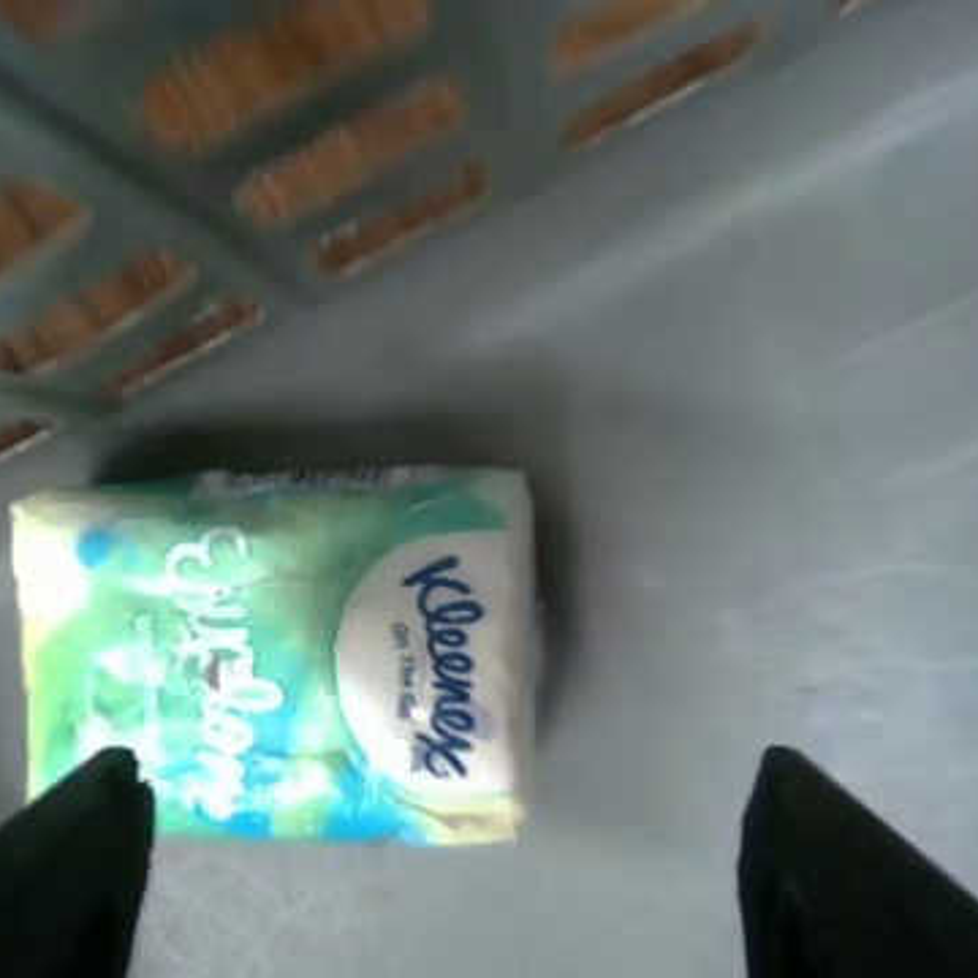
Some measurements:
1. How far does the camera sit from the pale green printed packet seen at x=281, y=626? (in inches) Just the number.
4.5
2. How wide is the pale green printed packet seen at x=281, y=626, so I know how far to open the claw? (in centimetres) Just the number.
4.8
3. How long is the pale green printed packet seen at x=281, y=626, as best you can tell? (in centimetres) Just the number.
7.0
